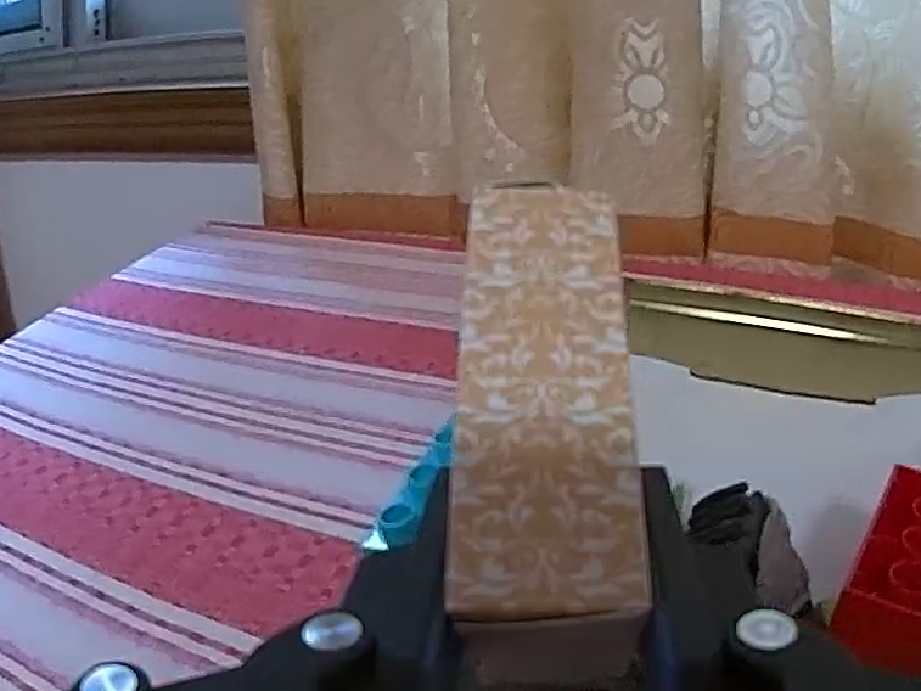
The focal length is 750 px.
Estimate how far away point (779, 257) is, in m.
0.495
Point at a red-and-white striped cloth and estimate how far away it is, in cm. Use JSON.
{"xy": [155, 478], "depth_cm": 26.4}
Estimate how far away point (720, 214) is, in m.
0.497
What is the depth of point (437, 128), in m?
0.504
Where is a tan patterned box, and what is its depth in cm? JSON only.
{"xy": [546, 505], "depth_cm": 9.3}
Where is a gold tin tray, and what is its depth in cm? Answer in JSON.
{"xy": [729, 335], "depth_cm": 34.3}
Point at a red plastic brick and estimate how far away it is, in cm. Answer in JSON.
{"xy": [911, 583], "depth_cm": 15.6}
